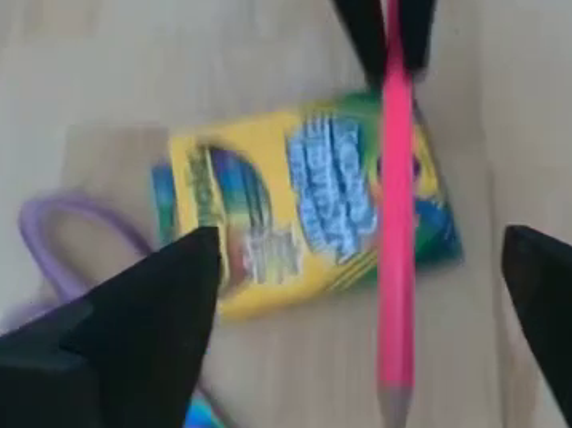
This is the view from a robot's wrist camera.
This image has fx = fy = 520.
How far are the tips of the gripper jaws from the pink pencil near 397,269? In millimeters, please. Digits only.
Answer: 8
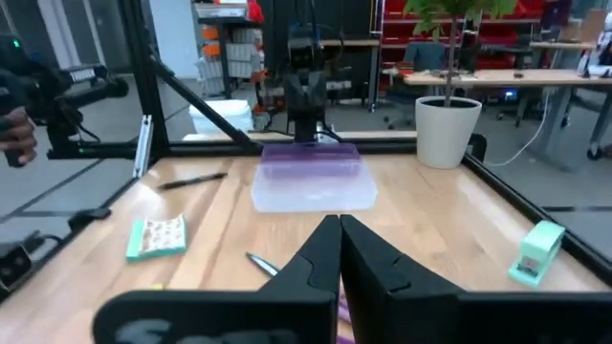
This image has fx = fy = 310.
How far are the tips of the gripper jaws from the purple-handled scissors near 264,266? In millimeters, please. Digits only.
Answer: 316
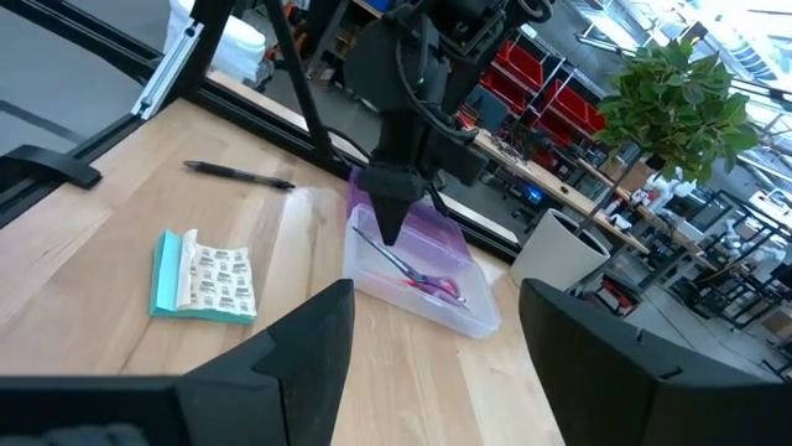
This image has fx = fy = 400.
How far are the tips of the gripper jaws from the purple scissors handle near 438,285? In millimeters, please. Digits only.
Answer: 430
